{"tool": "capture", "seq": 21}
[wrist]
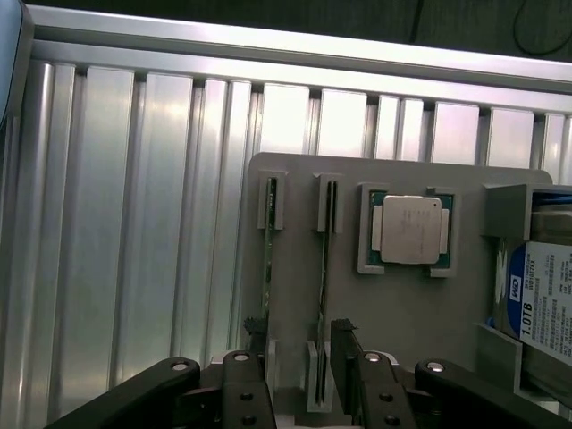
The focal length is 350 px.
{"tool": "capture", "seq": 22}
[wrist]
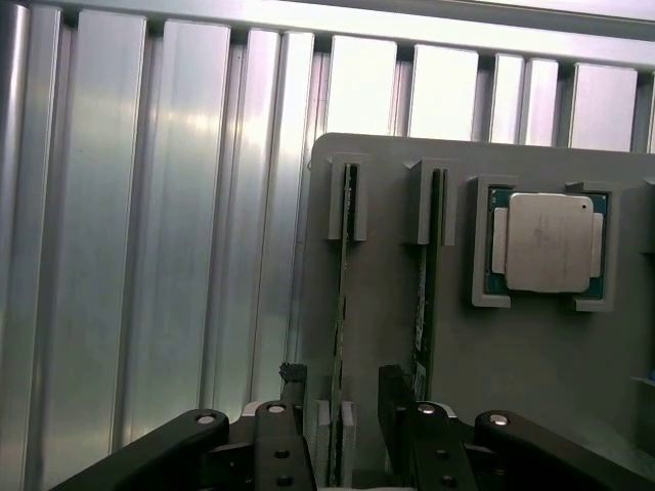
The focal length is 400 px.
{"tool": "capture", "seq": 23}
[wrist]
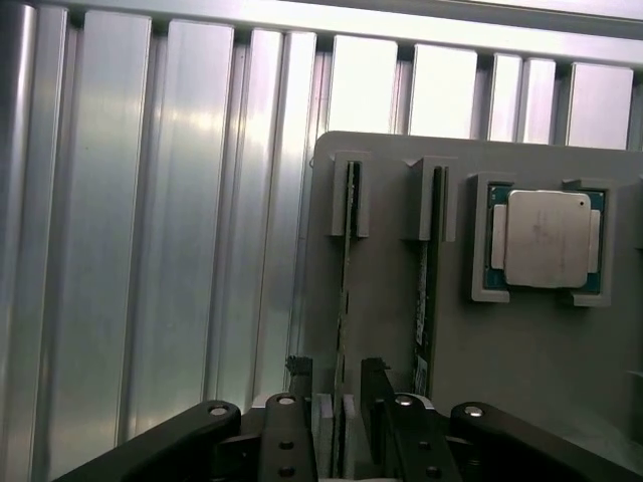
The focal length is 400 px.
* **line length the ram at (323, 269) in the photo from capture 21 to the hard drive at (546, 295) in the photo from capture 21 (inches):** 5
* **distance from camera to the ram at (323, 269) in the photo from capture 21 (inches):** 9
